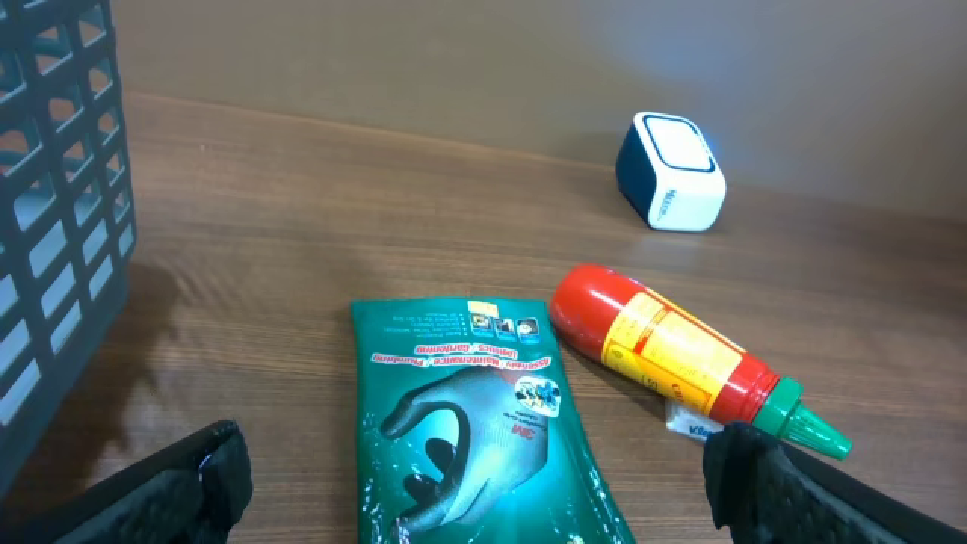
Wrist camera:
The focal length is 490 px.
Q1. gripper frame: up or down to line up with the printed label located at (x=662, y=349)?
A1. down

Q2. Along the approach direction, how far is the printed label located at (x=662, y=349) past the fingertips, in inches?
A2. 6.9 in

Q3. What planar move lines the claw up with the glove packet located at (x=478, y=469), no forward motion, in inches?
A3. 0.1 in to the left, then 4.9 in down

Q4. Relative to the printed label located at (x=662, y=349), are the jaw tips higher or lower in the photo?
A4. lower

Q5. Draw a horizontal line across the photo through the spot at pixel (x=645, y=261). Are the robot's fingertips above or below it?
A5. below

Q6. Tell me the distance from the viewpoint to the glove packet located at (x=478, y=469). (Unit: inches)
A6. 9.7 in

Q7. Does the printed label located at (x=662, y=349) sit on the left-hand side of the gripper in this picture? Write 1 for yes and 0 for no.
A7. 0

